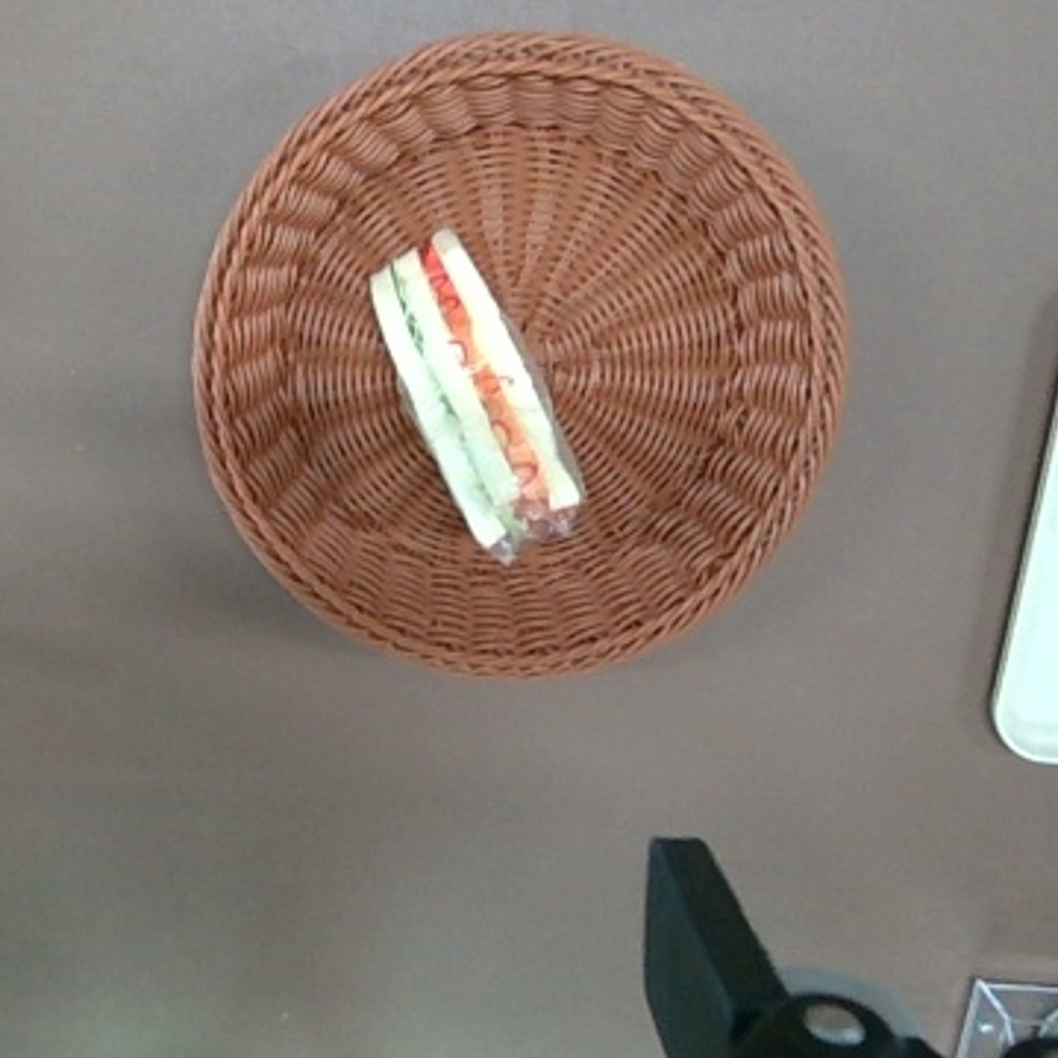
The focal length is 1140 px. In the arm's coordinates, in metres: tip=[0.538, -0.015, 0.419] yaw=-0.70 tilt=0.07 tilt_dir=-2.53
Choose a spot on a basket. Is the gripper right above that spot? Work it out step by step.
Basket: pixel (642, 230)
Going straight down, the gripper lands at: (389, 402)
Offset right in the image ≈ 0.119 m
Offset up in the image ≈ 0.081 m
Image right, in the arm's axes = (cos(yaw), sin(yaw)) = (cos(-0.70), sin(-0.70)) = (0.765, -0.644)
Image up, in the arm's axes = (-sin(yaw), cos(yaw)) = (0.644, 0.765)
Move = offset right × image right + offset up × image up = 0.119 × (0.765, -0.644) + 0.081 × (0.644, 0.765) = (0.143, -0.015) m
Goal = tip + move = (0.538, -0.015) + (0.143, -0.015) = (0.681, -0.030) m
Distance to move = √(0.143² + (-0.015)²) = 0.144 m
Lined up (within 0.02 m)? 0.144 ≥ 0.02, so no
